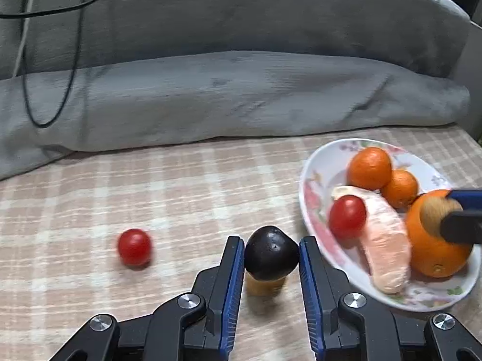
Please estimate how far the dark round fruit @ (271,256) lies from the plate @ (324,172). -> ~14.7 cm
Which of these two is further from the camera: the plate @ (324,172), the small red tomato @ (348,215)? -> My answer is the plate.
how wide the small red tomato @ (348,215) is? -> Maybe 2.8 cm.
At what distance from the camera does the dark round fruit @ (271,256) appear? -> 11.7 cm.
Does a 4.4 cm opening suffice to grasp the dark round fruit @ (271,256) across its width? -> Yes
